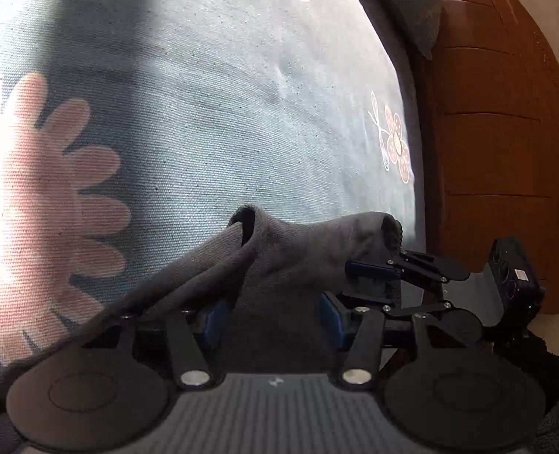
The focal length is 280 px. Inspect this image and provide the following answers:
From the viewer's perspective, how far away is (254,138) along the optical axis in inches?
7.71

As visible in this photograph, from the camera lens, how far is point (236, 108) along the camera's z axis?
182mm

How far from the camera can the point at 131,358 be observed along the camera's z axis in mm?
62

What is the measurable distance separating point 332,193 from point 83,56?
0.841 feet

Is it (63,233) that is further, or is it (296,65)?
(296,65)

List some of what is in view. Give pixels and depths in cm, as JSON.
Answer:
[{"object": "wooden floor", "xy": [500, 131], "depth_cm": 60.6}]

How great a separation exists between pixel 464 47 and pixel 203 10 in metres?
0.962

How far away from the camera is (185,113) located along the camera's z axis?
5.88 inches

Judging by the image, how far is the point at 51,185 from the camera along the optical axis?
0.091m

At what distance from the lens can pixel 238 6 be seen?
179mm

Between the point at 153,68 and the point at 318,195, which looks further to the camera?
the point at 318,195

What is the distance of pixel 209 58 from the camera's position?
6.34 inches

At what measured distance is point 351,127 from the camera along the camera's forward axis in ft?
1.109

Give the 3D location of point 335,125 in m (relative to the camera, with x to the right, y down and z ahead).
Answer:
(0.065, -0.118, 0.302)

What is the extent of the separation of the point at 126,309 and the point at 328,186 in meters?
0.231

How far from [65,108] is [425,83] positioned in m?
0.953

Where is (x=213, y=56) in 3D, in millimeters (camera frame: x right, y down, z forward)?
(-46, -120, 164)
